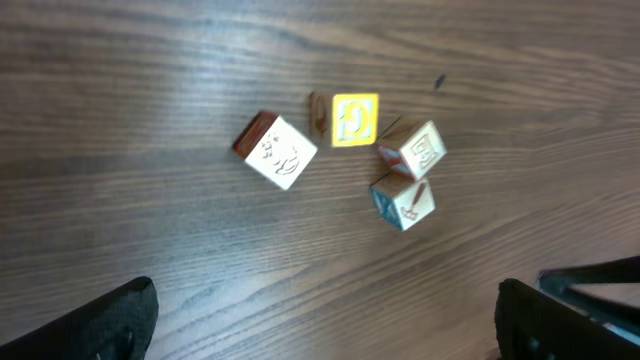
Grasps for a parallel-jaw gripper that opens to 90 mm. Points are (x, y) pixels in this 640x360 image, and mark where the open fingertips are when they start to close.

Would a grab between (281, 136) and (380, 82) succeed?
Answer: No

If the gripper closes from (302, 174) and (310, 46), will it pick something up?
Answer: No

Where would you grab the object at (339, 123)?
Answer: [[336, 164], [337, 63]]

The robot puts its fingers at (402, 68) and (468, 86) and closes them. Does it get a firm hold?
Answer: No

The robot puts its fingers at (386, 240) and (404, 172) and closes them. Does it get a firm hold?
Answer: No

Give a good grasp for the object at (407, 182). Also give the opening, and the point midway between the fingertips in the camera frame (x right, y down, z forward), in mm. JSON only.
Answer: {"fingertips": [[354, 163], [433, 175]], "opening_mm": 77, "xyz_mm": [56, -8, 242]}

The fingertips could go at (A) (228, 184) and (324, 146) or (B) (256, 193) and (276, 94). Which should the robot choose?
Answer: B

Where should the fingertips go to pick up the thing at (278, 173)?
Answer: [[221, 105], [308, 181]]

